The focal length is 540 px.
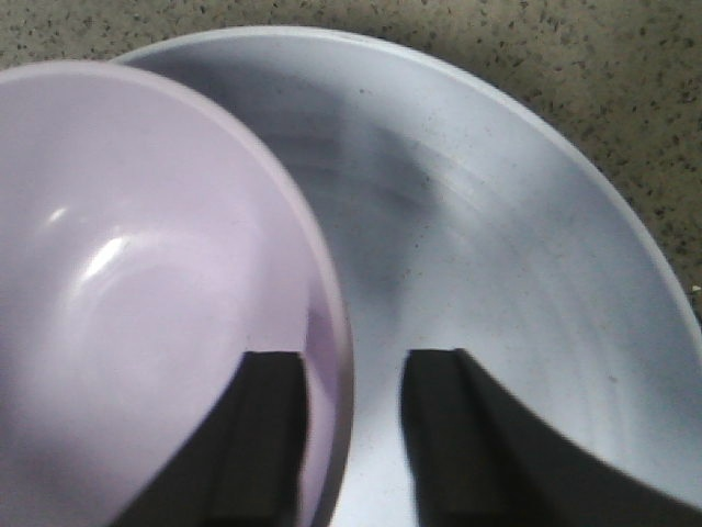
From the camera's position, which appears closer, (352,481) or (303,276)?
(303,276)

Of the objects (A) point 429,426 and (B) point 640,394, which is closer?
(A) point 429,426

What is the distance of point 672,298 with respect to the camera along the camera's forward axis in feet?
0.412

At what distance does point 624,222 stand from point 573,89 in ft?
0.171

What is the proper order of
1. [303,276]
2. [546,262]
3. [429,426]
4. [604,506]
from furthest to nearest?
[546,262], [303,276], [429,426], [604,506]

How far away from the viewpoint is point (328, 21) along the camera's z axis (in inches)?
6.89

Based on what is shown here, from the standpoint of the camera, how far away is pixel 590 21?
0.164 m

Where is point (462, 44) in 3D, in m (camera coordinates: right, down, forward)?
(0.034, -0.062, 0.167)

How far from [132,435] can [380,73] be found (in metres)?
0.122

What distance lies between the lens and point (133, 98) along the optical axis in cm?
12.2

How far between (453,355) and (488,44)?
0.103 meters

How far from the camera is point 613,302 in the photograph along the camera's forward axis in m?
0.136

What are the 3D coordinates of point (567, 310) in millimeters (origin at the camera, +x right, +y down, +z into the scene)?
(56, 17, 144)

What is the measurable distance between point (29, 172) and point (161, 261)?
0.134ft

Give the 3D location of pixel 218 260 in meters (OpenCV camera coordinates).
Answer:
(-0.038, 0.004, 0.156)

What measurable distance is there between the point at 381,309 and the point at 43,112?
99 millimetres

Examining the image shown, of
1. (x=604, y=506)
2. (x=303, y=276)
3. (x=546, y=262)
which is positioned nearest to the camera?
(x=604, y=506)

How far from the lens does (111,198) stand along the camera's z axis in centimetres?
15.4

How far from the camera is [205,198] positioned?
0.481 ft

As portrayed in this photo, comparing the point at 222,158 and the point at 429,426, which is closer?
the point at 429,426

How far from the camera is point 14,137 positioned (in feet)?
0.437

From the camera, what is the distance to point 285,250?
0.434ft

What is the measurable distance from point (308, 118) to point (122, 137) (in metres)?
0.049
